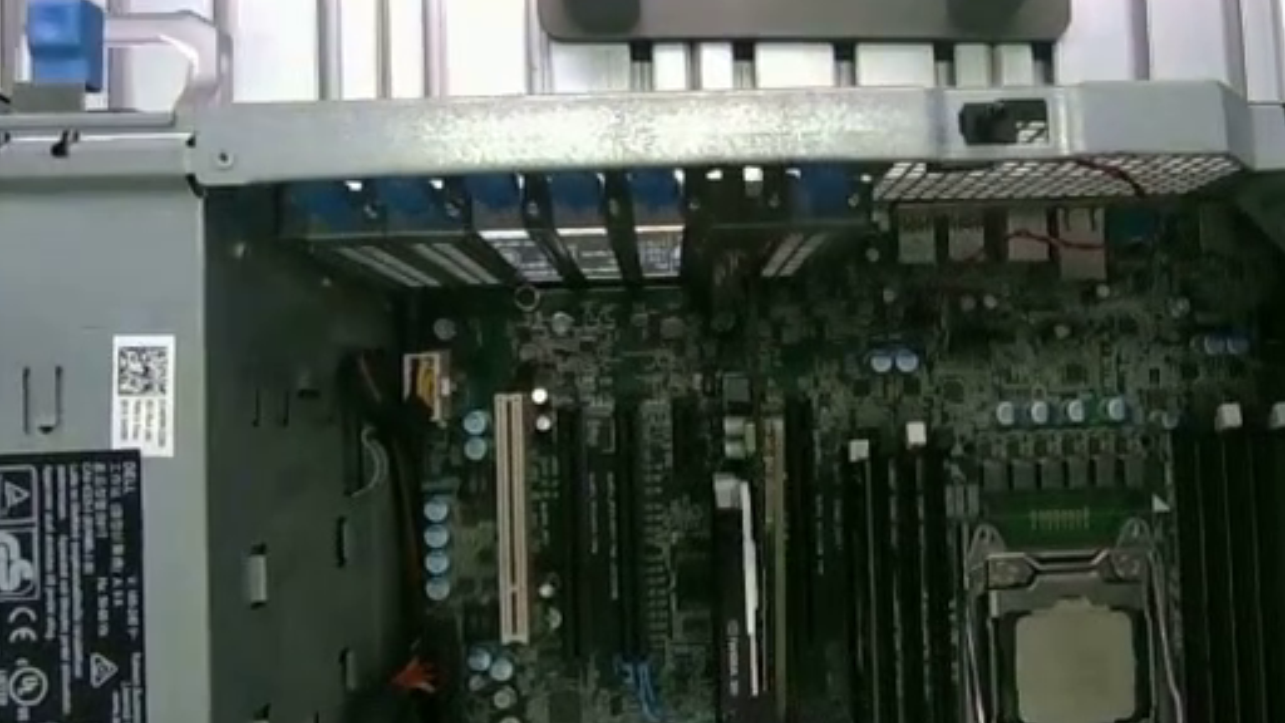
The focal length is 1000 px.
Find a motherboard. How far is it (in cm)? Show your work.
Position in the image: (849, 510)
Edges: (422, 526), (1178, 511)
Span in pixels = sqrt((1178 - 422)**2 + (526 - 511)**2) = 756 px
Physical span ~ 27.5 cm
Depth = focal length * physical span / span in pixels = 1000 * 27.5 / 756 = 36.4 cm
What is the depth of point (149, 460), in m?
0.21
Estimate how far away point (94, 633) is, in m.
0.20
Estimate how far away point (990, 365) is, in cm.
36.6
